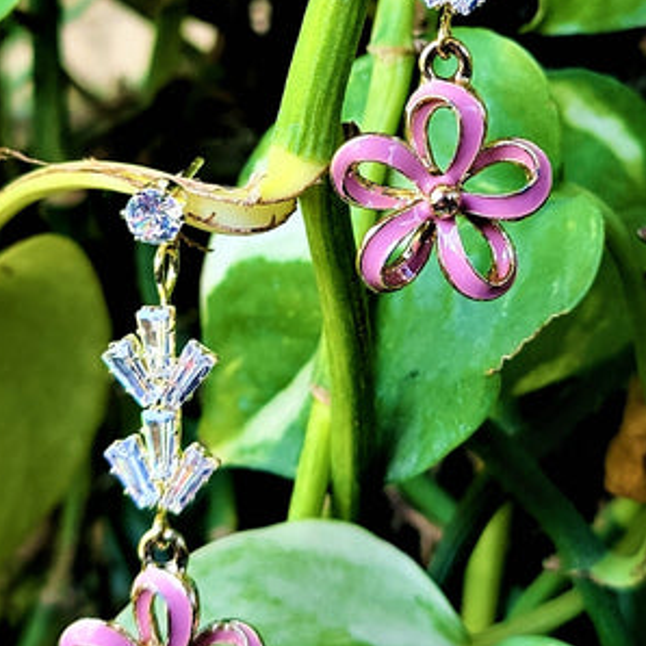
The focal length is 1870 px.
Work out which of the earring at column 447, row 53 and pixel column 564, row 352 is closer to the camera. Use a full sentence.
Of the earring at column 447, row 53 and pixel column 564, row 352, the one in front from the camera's view is the earring at column 447, row 53.
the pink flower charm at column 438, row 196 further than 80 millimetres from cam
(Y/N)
Y
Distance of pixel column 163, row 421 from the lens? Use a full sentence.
By my estimate, pixel column 163, row 421 is 176 millimetres from the camera.
